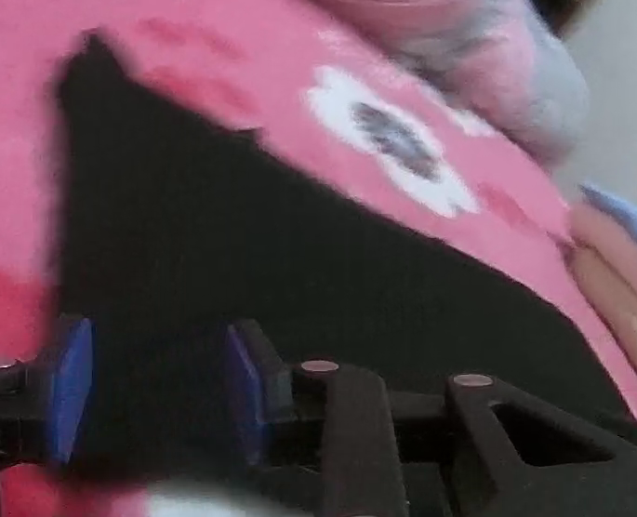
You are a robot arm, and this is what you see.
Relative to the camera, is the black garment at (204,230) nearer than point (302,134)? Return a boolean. true
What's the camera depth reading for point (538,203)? 1040 mm
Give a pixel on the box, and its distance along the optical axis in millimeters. This photo doesn't show any box.
